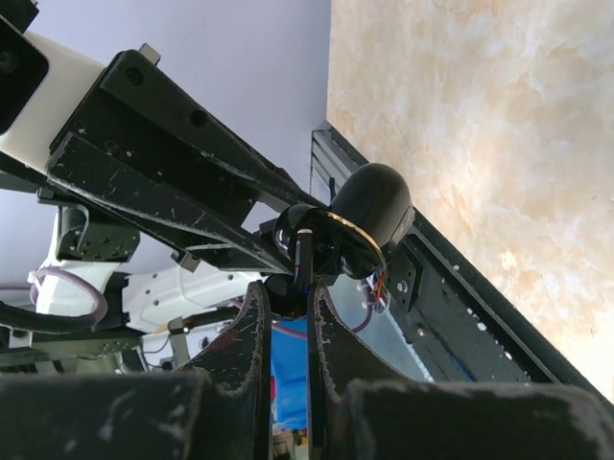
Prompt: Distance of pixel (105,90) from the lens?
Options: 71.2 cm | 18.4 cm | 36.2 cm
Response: 18.4 cm

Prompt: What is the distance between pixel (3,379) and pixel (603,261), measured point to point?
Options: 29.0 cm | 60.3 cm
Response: 29.0 cm

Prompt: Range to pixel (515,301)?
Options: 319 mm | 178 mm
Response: 319 mm

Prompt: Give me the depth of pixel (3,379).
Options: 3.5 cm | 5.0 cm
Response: 3.5 cm

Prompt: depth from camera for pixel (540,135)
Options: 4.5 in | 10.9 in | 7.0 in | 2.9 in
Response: 10.9 in

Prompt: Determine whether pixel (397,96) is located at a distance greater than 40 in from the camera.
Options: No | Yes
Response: No

